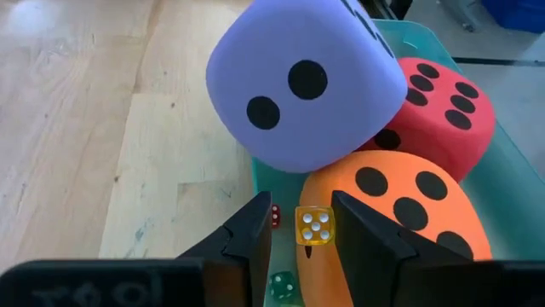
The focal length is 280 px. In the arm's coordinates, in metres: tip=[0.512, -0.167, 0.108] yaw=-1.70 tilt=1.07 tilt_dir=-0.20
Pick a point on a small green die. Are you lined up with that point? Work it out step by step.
Small green die: at (281, 286)
Going straight down, the gripper lands at: (300, 203)
Offset right in the image ~ 0.007 m (as if seen from straight overhead; perspective puts the point's pixel left of the landing spot)
Offset up in the image ~ -0.005 m
Image right, in the arm's axes = (cos(yaw), sin(yaw)) = (cos(-1.70), sin(-1.70)) = (-0.129, -0.992)
Image up, in the arm's axes = (-sin(yaw), cos(yaw)) = (0.992, -0.129)
Move = offset right * image right + offset up * image up = 0.007 * (-0.129, -0.992) + (-0.005) * (0.992, -0.129) = (-0.006, -0.006) m
New position = tip + move = (0.512, -0.167) + (-0.006, -0.006) = (0.506, -0.173) m
Distance to move = sqrt((-0.006)**2 + (-0.006)**2) = 0.008 m
Lined up (within 0.02 m)? 0.008 < 0.02, so yes
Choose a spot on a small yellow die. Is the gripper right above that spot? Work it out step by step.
Small yellow die: at (314, 226)
Going straight down, the gripper lands at: (300, 203)
Offset right in the image ~ 0.004 m
Offset up in the image ~ -0.011 m
Image right, in the arm's axes = (cos(yaw), sin(yaw)) = (cos(-1.70), sin(-1.70)) = (-0.129, -0.992)
Image up, in the arm's axes = (-sin(yaw), cos(yaw)) = (0.992, -0.129)
Move = offset right * image right + offset up * image up = 0.004 * (-0.129, -0.992) + (-0.011) * (0.992, -0.129) = (-0.011, -0.003) m
New position = tip + move = (0.512, -0.167) + (-0.011, -0.003) = (0.501, -0.170) m
Distance to move = sqrt((-0.011)**2 + (-0.003)**2) = 0.011 m
Lined up (within 0.02 m)? 0.011 < 0.02, so yes
